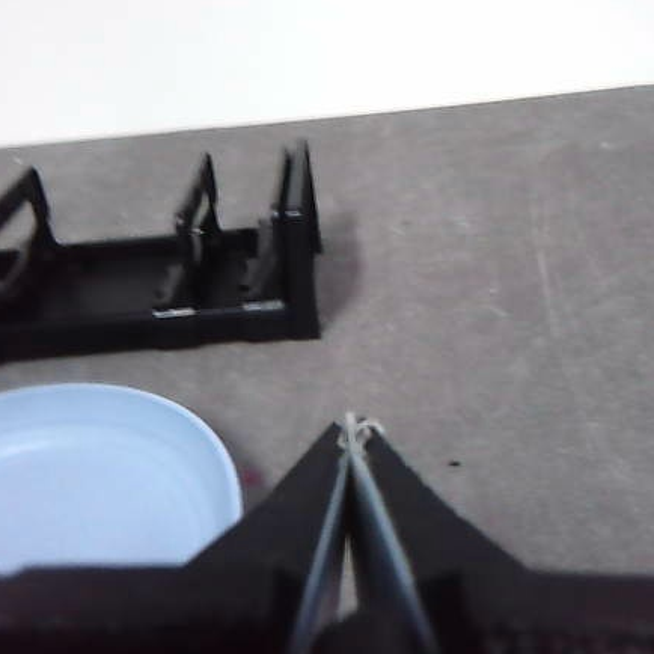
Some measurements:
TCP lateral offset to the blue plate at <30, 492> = 14 centimeters left
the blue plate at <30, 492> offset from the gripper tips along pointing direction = 13 centimeters
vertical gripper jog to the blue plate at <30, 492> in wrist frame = 11 centimeters down
